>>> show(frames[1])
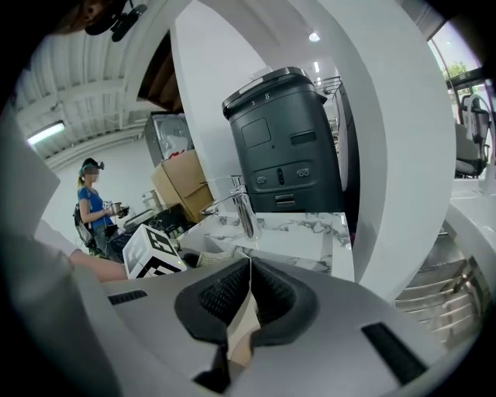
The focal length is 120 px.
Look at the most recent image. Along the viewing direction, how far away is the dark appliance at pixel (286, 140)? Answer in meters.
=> 0.514 m
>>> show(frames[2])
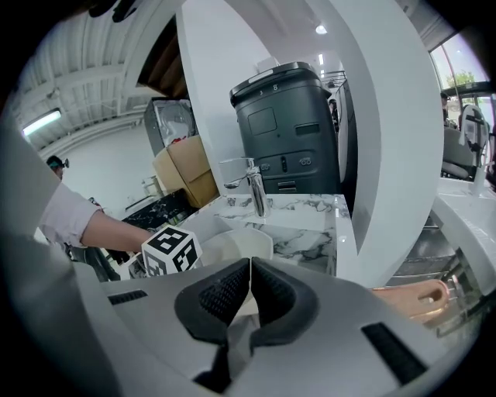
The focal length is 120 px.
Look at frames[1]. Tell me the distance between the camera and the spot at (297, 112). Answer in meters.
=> 0.445 m
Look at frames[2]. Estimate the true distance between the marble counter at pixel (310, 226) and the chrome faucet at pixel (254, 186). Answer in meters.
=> 0.177 m
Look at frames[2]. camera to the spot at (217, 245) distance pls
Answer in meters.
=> 0.388 m
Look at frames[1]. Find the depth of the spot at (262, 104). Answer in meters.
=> 0.497 m
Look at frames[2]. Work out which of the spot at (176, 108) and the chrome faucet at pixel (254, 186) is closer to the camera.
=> the chrome faucet at pixel (254, 186)
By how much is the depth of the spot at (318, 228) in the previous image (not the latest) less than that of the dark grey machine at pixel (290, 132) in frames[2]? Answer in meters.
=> 0.287 m
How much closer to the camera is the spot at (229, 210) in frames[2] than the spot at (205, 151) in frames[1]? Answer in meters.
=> 0.281 m
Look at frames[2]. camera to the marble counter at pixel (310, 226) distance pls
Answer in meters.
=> 0.263 m
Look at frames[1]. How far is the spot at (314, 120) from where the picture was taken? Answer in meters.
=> 0.436 m
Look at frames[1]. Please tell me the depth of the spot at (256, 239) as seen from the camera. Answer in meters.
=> 0.307 m
